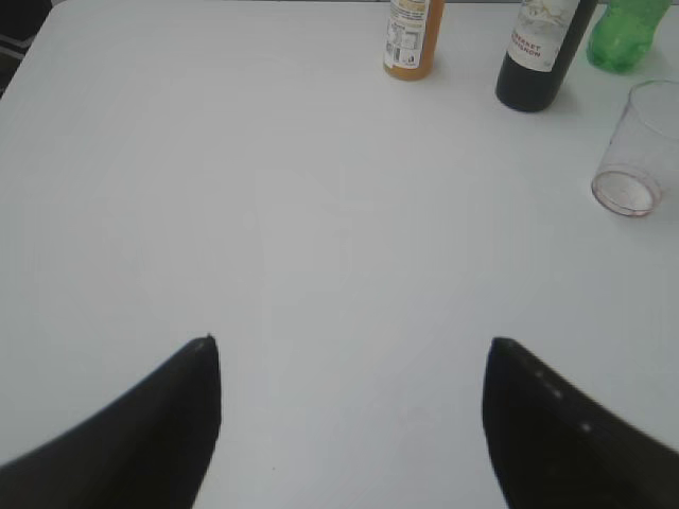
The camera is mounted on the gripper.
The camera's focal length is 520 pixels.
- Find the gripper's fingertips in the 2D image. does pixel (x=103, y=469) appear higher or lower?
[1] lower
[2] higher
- 1
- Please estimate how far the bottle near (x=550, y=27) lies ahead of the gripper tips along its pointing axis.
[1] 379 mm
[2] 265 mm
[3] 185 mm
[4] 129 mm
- 1
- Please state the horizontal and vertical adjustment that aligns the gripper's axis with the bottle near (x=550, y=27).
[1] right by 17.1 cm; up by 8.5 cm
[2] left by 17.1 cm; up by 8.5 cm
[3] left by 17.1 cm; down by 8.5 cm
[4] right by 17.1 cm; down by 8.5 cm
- 1
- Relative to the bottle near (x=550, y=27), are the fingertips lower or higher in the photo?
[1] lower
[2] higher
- 1
